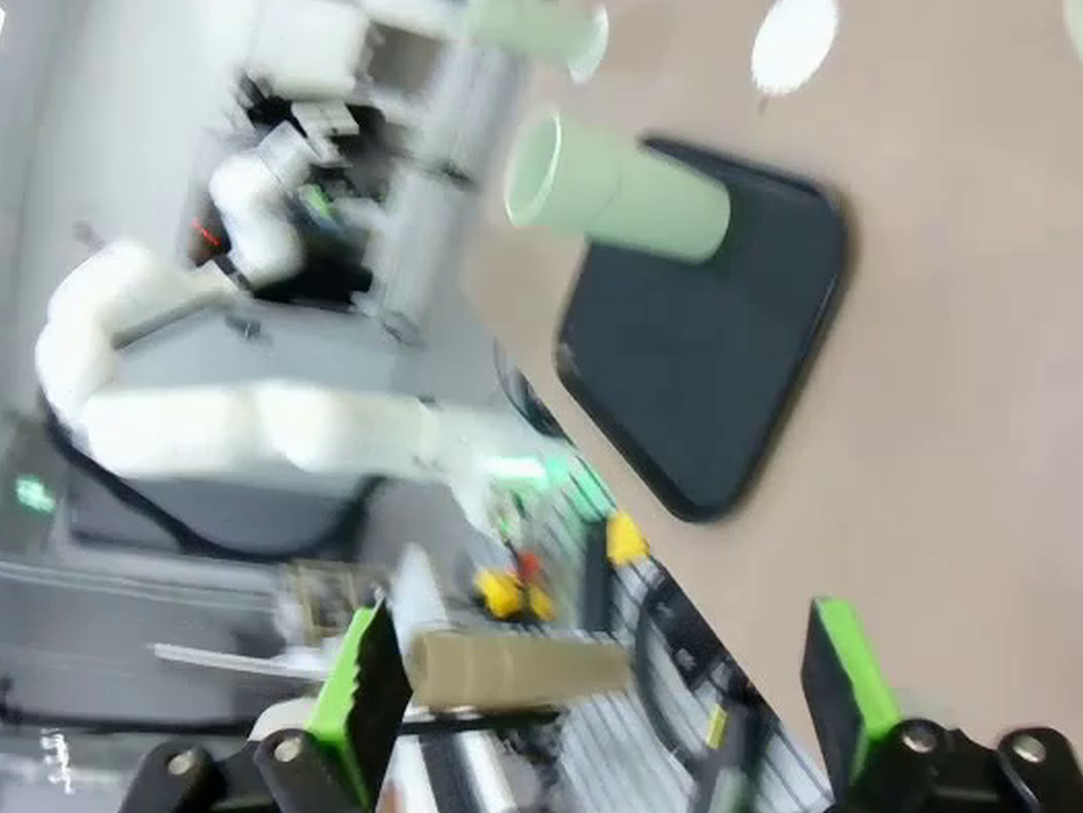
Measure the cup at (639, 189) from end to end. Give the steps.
Real size ≈ 17.4 cm
Endpoints: (508, 163), (728, 208)
Size in the image = √((728 - 508)² + (208 - 163)²) = 225 px
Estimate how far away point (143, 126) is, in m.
3.346
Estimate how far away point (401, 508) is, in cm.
413.6
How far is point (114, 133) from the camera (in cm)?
329.7
